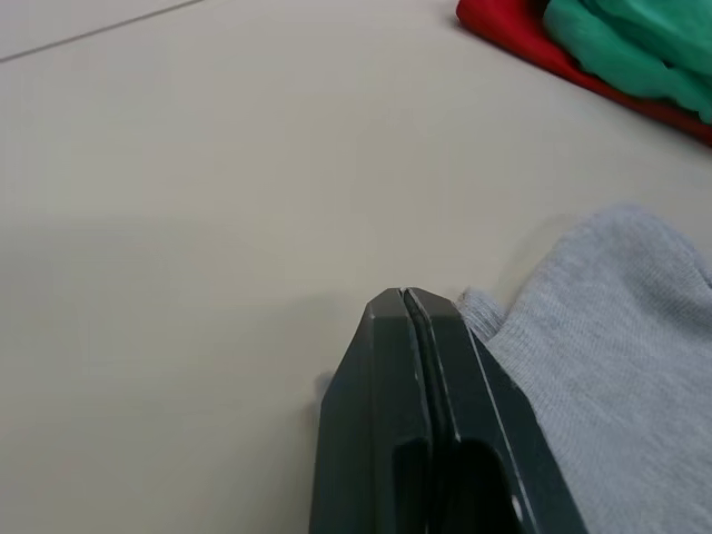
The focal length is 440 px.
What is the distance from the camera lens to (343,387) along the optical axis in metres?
0.067

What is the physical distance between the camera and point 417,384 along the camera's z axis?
0.202 ft

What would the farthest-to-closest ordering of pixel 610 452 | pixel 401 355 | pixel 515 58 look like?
pixel 515 58 → pixel 610 452 → pixel 401 355

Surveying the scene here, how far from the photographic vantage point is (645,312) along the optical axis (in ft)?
0.404

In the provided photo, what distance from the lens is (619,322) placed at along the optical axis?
11.7cm

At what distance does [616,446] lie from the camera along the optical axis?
0.306 ft

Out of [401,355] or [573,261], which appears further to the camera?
[573,261]

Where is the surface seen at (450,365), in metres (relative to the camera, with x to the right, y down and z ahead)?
(0.015, 0.015, 0.064)

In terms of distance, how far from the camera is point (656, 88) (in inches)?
11.50

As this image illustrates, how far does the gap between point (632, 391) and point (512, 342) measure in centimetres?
3.7

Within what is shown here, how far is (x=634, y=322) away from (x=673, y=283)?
0.020 meters

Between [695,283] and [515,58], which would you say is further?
[515,58]

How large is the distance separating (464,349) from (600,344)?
0.065 meters

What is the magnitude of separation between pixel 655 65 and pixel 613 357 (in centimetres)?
27.6

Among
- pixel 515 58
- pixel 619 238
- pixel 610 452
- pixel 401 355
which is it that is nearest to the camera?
pixel 401 355

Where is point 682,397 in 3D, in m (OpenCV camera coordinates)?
(0.086, 0.034, 0.108)

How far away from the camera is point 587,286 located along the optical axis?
119 millimetres

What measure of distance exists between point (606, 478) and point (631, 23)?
0.318 metres

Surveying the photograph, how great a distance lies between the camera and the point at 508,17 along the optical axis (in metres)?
0.305

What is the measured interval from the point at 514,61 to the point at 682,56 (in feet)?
0.349

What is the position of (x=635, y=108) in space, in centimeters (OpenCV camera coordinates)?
(20.6, -11.2, 30.6)

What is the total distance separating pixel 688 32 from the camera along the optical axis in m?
0.276
